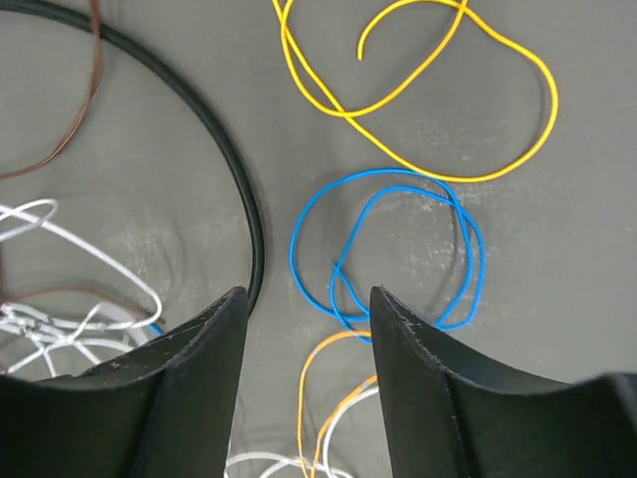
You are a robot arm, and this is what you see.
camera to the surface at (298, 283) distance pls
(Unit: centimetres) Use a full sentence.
Looking through the camera, the surface at (298, 283) is about 19.9 cm away.

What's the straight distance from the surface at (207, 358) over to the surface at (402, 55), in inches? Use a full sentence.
The real-world distance between the surface at (207, 358) and the surface at (402, 55) is approximately 5.9 in.

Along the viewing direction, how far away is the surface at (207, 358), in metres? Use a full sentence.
From where the picture was taken, the surface at (207, 358) is about 0.089 m away.

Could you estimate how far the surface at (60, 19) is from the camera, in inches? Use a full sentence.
Seen from the camera, the surface at (60, 19) lies at a depth of 6.8 in.

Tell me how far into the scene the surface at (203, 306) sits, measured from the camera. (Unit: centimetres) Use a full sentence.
From the lens, the surface at (203, 306) is about 20.6 cm away.

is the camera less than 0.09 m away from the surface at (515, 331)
no

